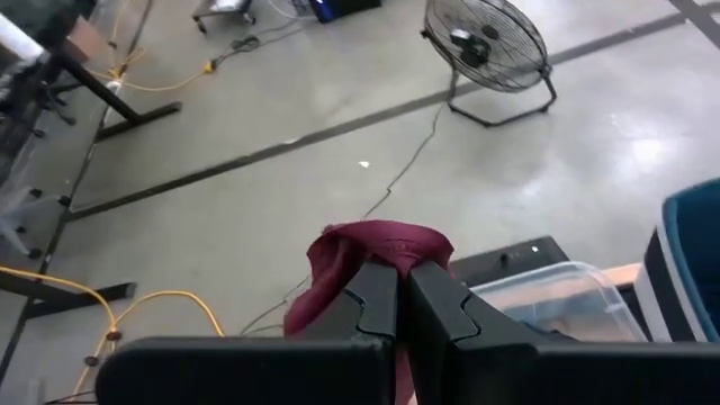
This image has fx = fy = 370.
- viewer distance to the point at (x=426, y=69): 1.97 m
- farther item, the point at (x=80, y=126) vs the point at (x=56, y=216): The point at (x=80, y=126)
- depth separation the point at (x=465, y=42) to the point at (x=68, y=369): 0.24 m
- real distance the point at (x=56, y=216) to the point at (x=465, y=42): 2.59 m
